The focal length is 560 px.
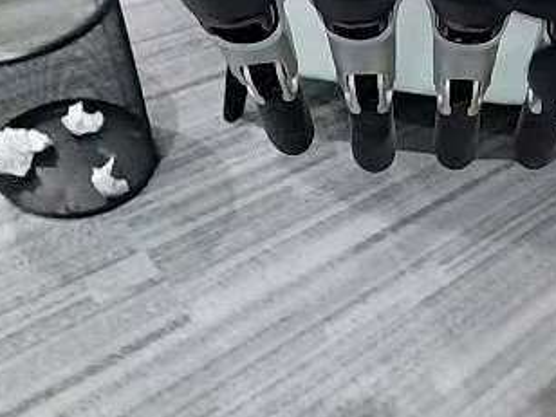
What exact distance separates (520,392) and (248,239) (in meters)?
0.37

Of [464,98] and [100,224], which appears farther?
[100,224]

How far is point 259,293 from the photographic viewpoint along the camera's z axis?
0.66 metres

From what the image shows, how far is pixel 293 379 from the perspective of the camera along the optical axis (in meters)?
0.60

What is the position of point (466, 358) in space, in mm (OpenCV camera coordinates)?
(216, 174, 615)

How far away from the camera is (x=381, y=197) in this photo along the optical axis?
74.4 cm

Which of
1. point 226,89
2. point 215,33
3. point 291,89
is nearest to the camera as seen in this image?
point 215,33

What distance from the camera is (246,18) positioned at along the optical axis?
4.65 inches

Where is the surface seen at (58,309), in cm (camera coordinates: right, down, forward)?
(-22.3, 10.9, 64.9)

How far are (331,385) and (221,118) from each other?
0.40 meters

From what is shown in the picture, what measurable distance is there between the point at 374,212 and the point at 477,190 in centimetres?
15.6

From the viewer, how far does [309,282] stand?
26.41 inches

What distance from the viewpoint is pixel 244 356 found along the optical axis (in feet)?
2.02

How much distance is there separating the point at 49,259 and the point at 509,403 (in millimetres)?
536

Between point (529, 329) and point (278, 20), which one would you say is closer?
point (278, 20)

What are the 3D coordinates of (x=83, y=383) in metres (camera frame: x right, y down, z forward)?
(-0.188, 0.176, 0.601)

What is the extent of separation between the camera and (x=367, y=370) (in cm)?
60.7

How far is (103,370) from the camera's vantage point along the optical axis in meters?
0.61

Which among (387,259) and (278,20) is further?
(387,259)

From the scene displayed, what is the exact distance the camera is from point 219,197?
0.74 m

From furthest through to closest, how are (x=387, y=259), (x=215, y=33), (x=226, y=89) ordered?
(x=226, y=89) > (x=387, y=259) > (x=215, y=33)

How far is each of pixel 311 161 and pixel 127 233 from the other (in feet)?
0.80

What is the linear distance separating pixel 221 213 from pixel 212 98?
187 mm
